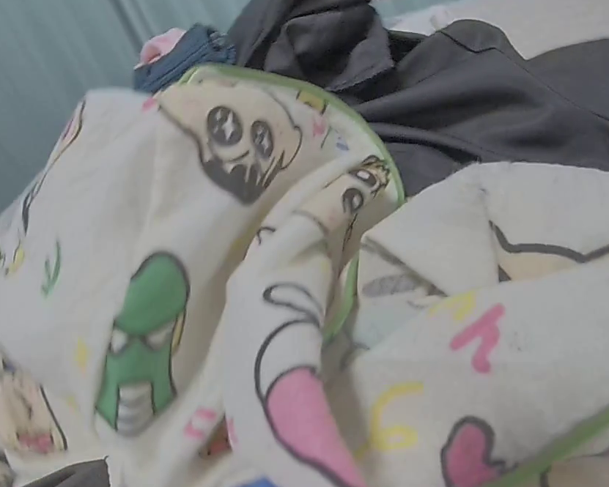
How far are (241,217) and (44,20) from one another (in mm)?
1567

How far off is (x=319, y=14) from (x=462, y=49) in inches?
2.94

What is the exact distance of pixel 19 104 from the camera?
49.26 inches

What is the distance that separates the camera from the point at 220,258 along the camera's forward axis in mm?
87

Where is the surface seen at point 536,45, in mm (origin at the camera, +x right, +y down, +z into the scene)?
(257, -221, 363)

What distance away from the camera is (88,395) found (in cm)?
7.8

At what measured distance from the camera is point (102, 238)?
0.080 m

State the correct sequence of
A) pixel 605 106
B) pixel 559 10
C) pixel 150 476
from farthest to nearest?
pixel 559 10, pixel 605 106, pixel 150 476

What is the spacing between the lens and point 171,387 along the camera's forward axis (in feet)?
0.268

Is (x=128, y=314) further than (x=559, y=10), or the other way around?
(x=559, y=10)

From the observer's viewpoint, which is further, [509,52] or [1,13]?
[1,13]

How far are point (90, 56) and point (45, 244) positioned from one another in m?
1.467

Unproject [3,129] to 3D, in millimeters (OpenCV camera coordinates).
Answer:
(-1263, -512, 1299)

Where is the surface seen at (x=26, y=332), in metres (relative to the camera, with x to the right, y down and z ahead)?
(-0.078, 0.024, 0.088)

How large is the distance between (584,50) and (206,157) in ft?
0.687

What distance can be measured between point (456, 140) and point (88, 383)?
162mm

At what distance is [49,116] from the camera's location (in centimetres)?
130.1

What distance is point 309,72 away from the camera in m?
0.198

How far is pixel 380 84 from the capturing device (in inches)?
7.15

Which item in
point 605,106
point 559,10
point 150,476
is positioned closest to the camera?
point 150,476

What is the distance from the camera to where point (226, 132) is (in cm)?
9.3

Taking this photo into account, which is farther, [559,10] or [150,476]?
[559,10]

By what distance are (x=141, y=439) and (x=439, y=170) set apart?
0.456 feet
